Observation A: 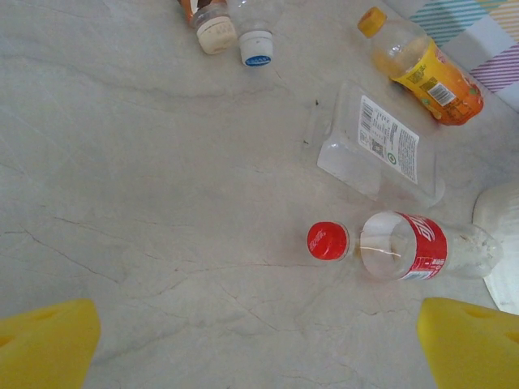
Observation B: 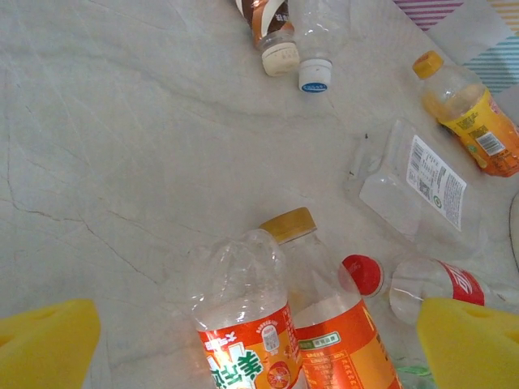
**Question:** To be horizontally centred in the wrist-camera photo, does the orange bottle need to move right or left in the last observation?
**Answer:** left

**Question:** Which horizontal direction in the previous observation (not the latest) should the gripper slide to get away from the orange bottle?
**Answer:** left

